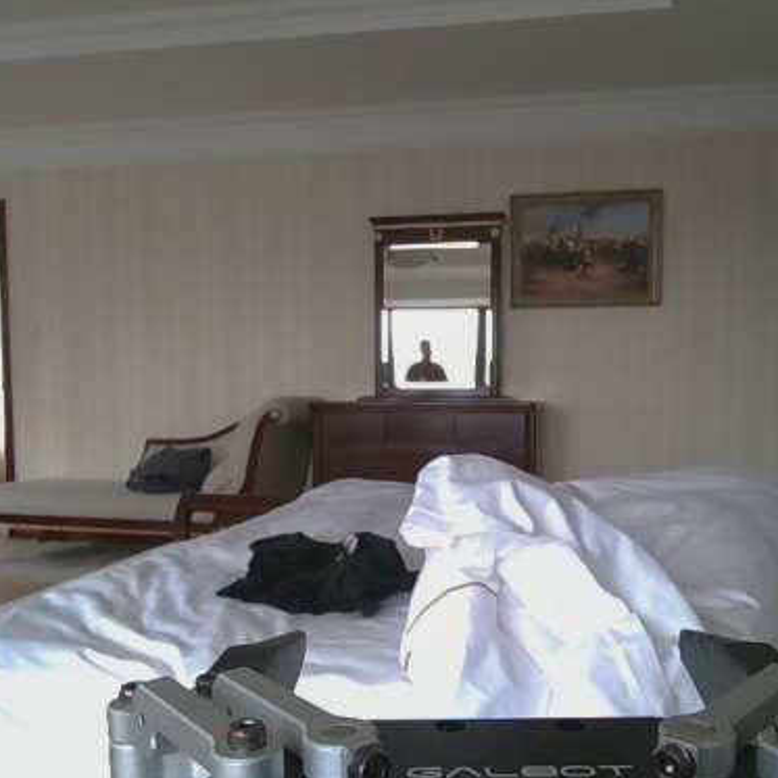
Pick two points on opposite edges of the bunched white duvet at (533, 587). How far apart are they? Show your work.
Actual size ~ 29.7 cm
Opposite edges: (416, 587), (676, 587)
Size in pixels = 676 - 416 = 260 px
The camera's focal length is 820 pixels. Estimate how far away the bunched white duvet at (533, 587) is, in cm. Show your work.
Depth = focal length * actual size / size in pixels = 820 * 29.7 / 260 = 93.7 cm
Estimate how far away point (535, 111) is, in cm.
438.8
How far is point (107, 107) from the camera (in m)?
4.507
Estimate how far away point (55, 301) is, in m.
4.984
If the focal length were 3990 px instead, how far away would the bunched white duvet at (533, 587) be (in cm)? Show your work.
Depth = focal length * actual size / size in pixels = 3990 * 29.7 / 260 = 455.8 cm
